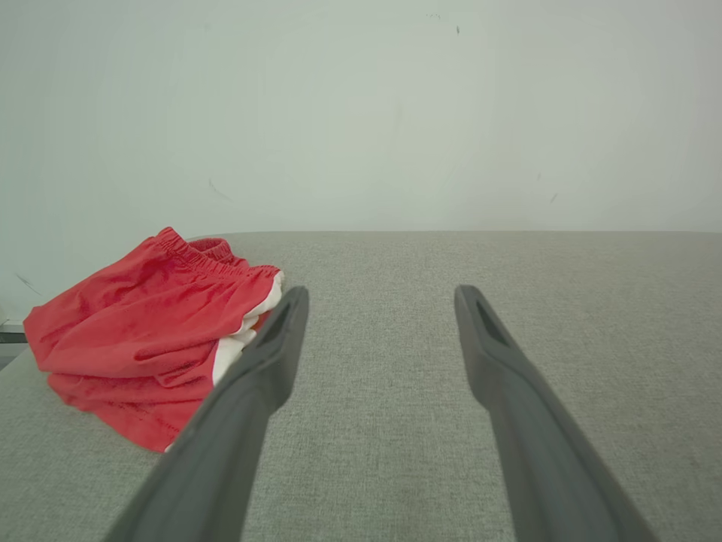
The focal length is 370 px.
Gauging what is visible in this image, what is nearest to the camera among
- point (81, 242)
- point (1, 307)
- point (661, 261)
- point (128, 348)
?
point (128, 348)

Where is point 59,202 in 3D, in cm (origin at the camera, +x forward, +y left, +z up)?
(67.6, 55.4, 12.7)

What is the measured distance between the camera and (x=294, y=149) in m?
0.607

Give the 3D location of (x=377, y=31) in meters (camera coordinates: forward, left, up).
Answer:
(0.528, -0.025, 0.344)

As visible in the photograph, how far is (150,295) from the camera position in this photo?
316 mm

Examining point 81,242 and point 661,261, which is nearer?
point 661,261

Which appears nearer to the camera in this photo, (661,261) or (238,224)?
(661,261)

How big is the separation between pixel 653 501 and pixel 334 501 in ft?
0.542

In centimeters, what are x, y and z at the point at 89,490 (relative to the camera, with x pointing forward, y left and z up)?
(19.8, 15.4, -12.4)

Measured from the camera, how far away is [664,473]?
0.177 meters

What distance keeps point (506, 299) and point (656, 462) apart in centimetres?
15.6

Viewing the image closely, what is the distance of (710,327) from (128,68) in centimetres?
79.4

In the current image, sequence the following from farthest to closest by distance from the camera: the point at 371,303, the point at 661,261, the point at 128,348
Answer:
the point at 661,261 > the point at 371,303 > the point at 128,348

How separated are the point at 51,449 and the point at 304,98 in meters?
0.529

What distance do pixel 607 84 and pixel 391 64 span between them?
1.073 ft

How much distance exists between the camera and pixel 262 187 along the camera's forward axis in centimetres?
63.8

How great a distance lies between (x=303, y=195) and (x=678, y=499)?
0.595 m

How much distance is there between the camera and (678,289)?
313 millimetres

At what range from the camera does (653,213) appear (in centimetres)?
60.4

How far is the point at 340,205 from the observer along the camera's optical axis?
642 mm

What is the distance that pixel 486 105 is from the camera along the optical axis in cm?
55.6

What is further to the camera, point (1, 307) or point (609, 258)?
point (1, 307)

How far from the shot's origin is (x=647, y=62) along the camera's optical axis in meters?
0.510
